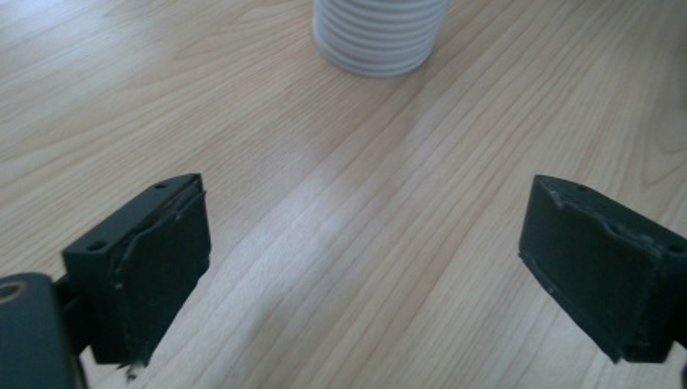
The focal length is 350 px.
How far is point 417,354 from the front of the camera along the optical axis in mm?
137

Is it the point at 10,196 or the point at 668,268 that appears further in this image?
the point at 10,196

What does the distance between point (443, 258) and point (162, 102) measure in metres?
0.157

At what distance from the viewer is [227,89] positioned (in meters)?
0.186

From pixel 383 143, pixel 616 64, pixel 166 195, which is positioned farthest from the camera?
pixel 616 64

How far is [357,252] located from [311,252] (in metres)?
0.020

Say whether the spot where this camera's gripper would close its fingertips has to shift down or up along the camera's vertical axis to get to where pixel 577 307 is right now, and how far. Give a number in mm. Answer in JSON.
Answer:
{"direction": "down", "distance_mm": 17}

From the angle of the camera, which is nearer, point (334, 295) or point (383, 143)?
point (334, 295)

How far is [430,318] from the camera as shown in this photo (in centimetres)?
14.3

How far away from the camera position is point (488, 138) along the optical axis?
184 millimetres

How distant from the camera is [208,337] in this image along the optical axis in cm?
13.4

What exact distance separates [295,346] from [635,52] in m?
0.270

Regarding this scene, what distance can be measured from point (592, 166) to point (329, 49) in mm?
152

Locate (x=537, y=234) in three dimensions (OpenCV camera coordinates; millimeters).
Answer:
(48, 10, 87)

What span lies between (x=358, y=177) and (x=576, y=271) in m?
0.105

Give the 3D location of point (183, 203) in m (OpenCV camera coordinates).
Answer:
(-0.038, 0.002, 0.084)

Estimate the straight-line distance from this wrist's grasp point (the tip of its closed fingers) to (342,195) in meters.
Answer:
0.052

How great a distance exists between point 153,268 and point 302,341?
0.261ft

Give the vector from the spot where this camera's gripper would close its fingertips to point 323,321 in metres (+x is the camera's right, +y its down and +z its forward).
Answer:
(-0.018, 0.043, 0.026)

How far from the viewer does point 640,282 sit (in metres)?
0.062

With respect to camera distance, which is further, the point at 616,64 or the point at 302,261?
the point at 616,64

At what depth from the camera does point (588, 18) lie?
0.236m

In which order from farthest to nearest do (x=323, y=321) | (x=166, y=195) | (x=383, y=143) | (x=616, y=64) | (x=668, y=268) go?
(x=616, y=64), (x=383, y=143), (x=323, y=321), (x=166, y=195), (x=668, y=268)

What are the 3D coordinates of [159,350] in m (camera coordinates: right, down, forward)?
(-0.069, 0.058, 0.131)

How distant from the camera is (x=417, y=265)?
0.152 metres

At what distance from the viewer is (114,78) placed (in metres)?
0.184

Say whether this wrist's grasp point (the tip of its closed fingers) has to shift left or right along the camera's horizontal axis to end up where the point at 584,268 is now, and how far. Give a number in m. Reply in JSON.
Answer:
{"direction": "right", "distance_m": 0.041}
